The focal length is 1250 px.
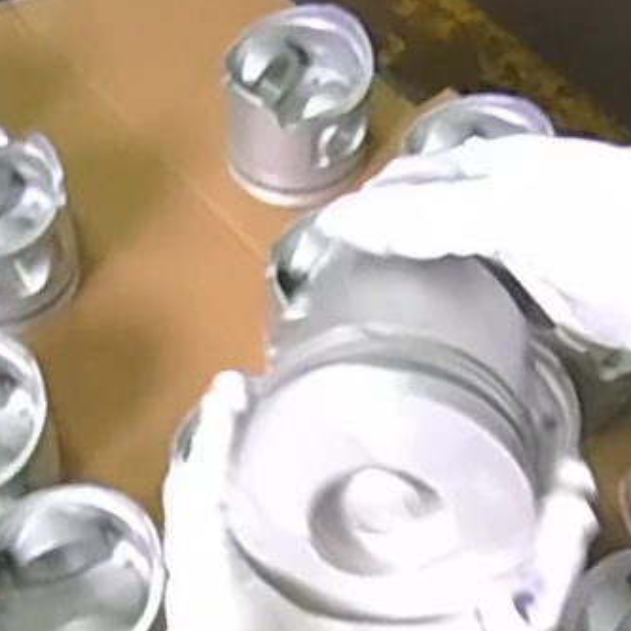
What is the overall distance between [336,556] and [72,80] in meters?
0.56

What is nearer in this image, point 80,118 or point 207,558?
point 207,558

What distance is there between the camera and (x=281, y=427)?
375 mm

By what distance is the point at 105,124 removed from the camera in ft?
2.77

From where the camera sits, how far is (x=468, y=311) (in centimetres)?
40.3

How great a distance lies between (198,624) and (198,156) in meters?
0.50

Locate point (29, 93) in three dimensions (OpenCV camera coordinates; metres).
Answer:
(-0.198, -0.153, 0.855)

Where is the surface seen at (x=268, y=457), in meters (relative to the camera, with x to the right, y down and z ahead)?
(-0.014, 0.043, 0.377)

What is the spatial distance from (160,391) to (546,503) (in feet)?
1.31

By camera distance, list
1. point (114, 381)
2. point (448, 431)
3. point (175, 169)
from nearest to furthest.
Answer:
point (448, 431), point (114, 381), point (175, 169)

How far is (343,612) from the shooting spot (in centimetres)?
39.1

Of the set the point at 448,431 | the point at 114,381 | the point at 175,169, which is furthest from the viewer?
the point at 175,169

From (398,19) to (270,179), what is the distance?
111.2cm

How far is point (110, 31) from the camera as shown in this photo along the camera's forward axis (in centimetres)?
88.7

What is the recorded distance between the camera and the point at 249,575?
0.39 m

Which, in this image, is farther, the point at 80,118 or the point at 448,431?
the point at 80,118

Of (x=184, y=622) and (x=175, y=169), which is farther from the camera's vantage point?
(x=175, y=169)

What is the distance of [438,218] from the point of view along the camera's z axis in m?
0.40

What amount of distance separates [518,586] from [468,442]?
5.2 centimetres

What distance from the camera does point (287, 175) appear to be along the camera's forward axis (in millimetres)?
798

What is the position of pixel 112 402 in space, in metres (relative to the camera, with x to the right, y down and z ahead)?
(-0.119, 0.051, 0.731)

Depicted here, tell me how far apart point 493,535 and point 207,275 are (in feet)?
1.43

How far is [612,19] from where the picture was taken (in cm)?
227.9
